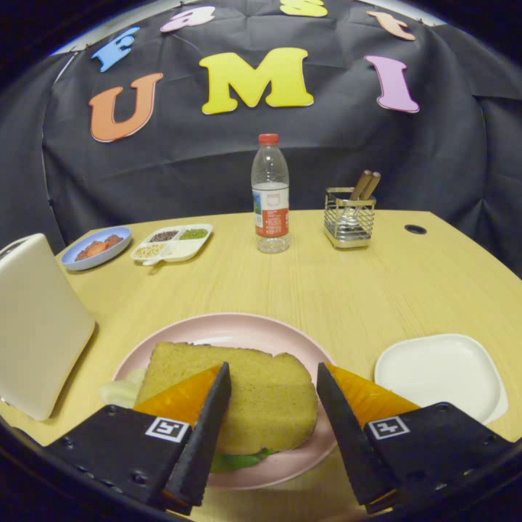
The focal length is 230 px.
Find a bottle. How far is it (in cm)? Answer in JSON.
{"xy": [268, 169], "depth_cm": 34.4}
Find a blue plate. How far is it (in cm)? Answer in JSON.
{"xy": [94, 259], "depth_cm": 38.2}
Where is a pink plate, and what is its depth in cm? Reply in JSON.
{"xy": [235, 330], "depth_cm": 23.9}
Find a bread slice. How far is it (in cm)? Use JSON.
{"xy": [271, 415], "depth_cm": 11.0}
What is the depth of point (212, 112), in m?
0.56
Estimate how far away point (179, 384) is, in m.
0.10
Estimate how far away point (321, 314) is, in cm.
27.9
